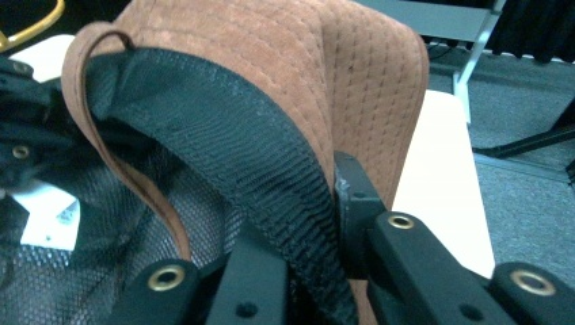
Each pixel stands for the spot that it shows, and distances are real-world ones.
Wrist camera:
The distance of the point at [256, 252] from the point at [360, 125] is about 4.1 in.
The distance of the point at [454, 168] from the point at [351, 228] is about 13.1 in.
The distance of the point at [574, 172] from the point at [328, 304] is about 60.4 in.
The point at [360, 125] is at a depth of 6.0 in.
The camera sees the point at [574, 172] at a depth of 44.8 in.
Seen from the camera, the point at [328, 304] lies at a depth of 2.8 in.
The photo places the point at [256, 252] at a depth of 2.6 in.
